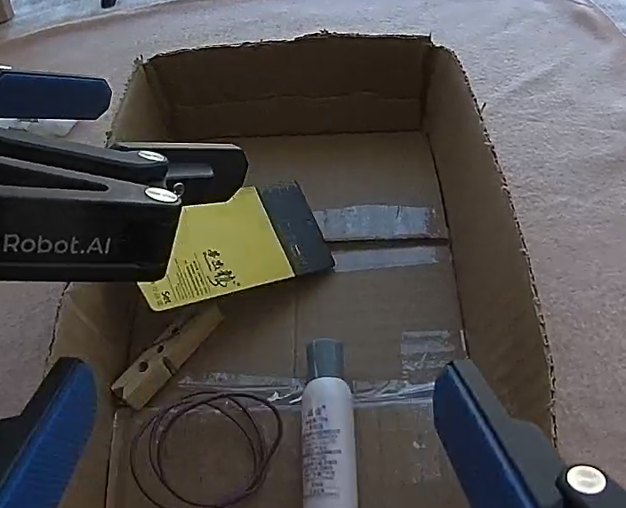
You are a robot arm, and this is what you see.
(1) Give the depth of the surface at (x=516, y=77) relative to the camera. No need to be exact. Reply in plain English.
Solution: About 35 centimetres from the camera.
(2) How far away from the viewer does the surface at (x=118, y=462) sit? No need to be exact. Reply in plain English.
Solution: 21 centimetres or so.
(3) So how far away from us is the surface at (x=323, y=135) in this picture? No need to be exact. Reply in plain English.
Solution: Around 32 centimetres.
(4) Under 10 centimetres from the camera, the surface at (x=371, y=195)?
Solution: No.
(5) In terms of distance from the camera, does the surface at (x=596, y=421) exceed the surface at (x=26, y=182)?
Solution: Yes.
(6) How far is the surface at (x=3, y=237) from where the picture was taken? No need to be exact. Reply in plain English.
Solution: The surface at (x=3, y=237) sits about 9 centimetres away.
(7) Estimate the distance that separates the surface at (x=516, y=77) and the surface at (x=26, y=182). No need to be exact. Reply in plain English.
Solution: It comes to 34 centimetres.
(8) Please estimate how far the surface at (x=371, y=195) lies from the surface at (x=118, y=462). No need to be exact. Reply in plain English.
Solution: About 18 centimetres, straight-line.
